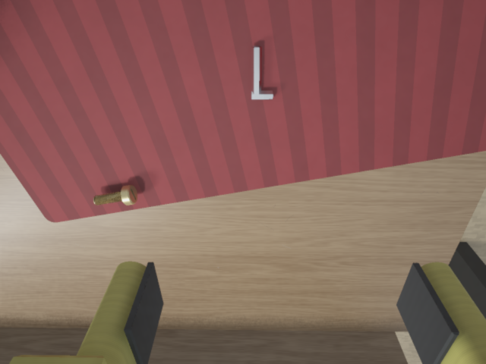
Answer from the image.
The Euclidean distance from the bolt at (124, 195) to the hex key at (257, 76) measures 20 cm.
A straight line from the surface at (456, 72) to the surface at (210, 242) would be 33 cm long.
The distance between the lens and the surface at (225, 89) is 31 cm.
